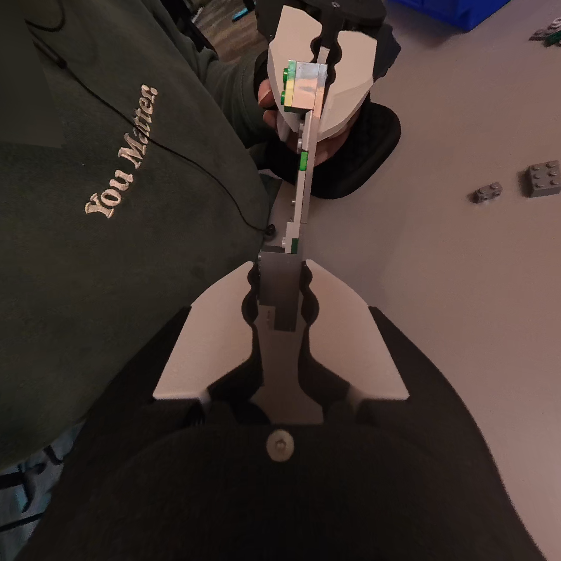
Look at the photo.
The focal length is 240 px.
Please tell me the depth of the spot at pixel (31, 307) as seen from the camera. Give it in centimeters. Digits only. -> 14.8
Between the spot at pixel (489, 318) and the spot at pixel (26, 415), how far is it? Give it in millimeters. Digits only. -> 325
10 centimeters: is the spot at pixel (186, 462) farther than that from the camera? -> nope
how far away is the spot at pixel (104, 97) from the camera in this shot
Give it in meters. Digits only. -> 0.178
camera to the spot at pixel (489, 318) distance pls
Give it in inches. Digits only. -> 6.9
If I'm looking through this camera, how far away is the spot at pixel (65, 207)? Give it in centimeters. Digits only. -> 15.9
